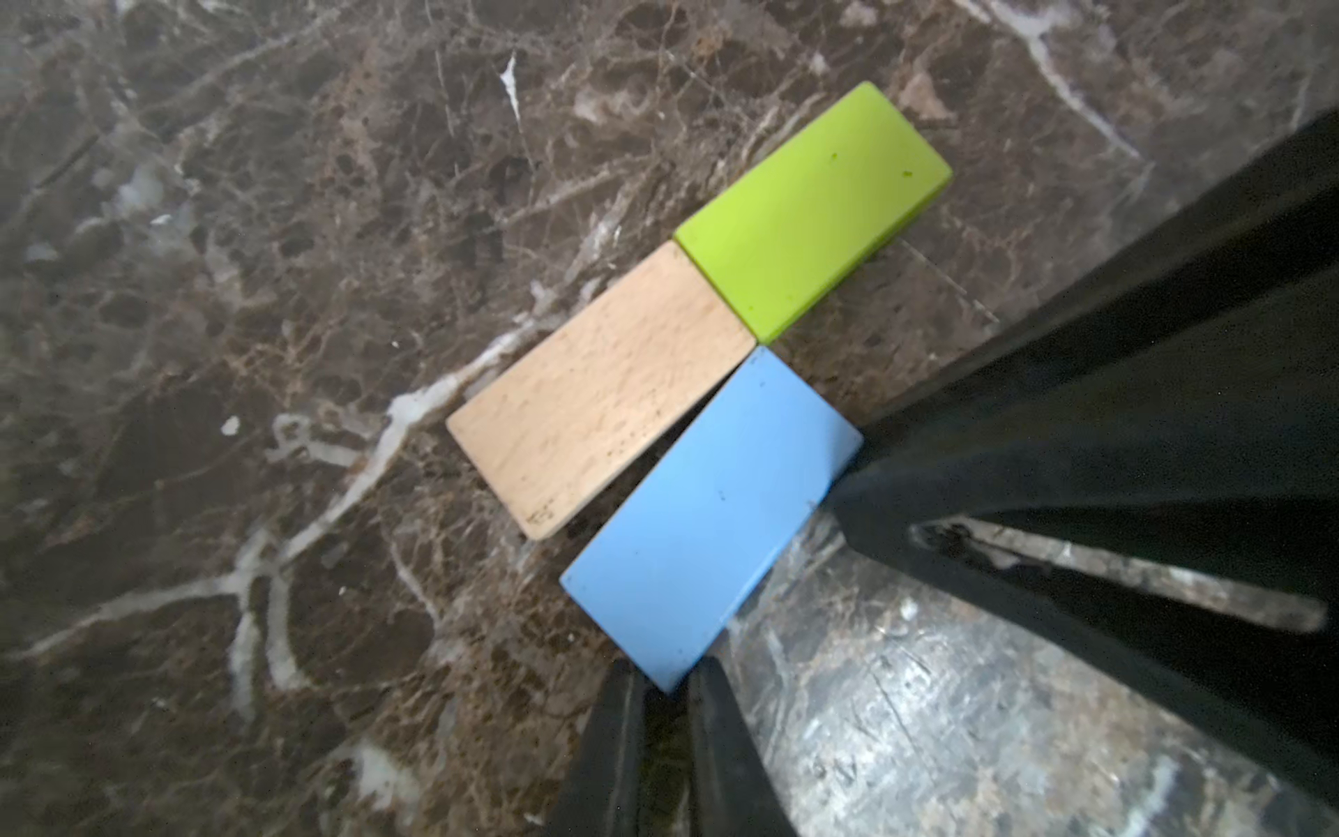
will need to grip the blue block at (681, 553), how wide is it
Give it in centimetres. Answer in JSON.
Answer: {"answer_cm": 2.8}
Would a ruler show the bare wood block at (588, 399) as wider than 6.3cm? Answer in JSON.
Answer: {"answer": false}
